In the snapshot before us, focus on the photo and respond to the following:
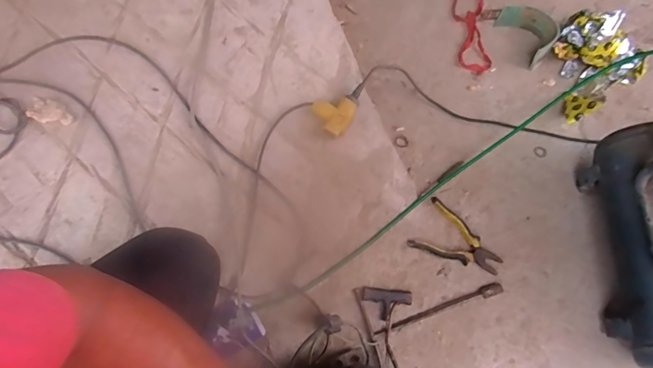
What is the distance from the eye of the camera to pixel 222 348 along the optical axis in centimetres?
70.1

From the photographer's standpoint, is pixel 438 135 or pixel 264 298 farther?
pixel 438 135

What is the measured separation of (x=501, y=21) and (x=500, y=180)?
1.556ft

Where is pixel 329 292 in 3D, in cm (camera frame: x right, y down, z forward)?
(0.7, 21.0, 74.8)

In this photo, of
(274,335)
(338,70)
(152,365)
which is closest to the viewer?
(152,365)

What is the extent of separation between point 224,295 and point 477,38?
0.907m

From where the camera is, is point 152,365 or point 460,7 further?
point 460,7

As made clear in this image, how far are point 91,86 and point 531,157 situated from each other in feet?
3.241

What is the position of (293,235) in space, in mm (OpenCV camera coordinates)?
(-66, 104, 784)

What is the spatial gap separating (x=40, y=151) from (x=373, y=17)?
0.861 meters

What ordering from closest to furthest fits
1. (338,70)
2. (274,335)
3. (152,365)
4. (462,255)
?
(152,365) < (274,335) < (462,255) < (338,70)

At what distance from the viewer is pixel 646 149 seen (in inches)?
29.09

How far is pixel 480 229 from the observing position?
83.3cm

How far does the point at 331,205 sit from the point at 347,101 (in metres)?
0.225

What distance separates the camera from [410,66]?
101.0 centimetres

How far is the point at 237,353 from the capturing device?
0.701 m

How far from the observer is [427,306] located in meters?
0.771

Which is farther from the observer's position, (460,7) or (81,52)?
(460,7)

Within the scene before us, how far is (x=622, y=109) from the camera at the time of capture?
101.4 centimetres

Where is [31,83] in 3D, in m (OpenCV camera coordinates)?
(-0.600, -0.204, 0.787)

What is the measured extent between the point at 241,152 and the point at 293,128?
0.393ft

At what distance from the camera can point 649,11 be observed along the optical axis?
1.130 meters

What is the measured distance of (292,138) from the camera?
825 millimetres
